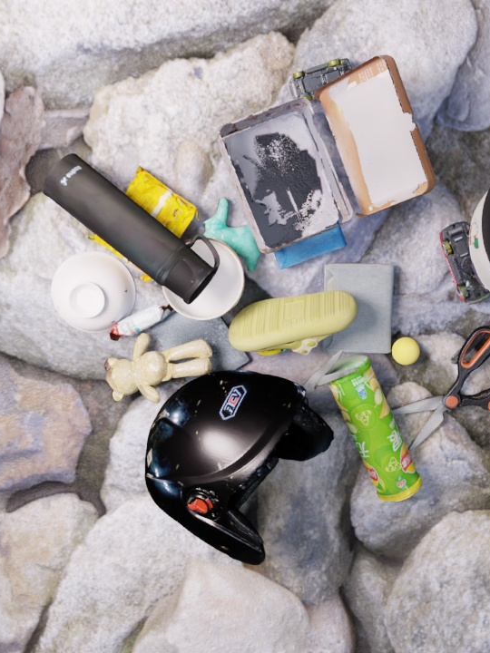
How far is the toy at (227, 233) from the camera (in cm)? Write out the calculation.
Edge pixels: (205, 220), (258, 261)
Actual span: about 9.4 cm
Span in pixels = sqrt((258 - 205)^2 + (261 - 220)^2) = 67 px
Focal length: about 830 px
Depth = focal length * actual span / span in pixels = 830 * 9.4 / 67 = 116.4 cm
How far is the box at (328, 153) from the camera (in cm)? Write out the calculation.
Edge pixels: (235, 179), (411, 110)
Actual span: about 24.6 cm
Span in pixels = sqrt((411 - 235)^2 + (179 - 110)^2) = 189 px
Depth = focal length * actual span / span in pixels = 830 * 24.6 / 189 = 108.0 cm
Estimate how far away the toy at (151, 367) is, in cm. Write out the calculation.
Edge pixels: (104, 366), (211, 369)
Actual span: about 15.1 cm
Span in pixels = sqrt((211 - 104)^2 + (369 - 366)^2) = 107 px
Depth = focal length * actual span / span in pixels = 830 * 15.1 / 107 = 117.1 cm
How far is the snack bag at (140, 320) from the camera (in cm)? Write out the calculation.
Edge pixels: (110, 337), (170, 307)
Actual span: about 9.6 cm
Span in pixels = sqrt((170 - 110)^2 + (337 - 307)^2) = 67 px
Depth = focal length * actual span / span in pixels = 830 * 9.6 / 67 = 118.9 cm
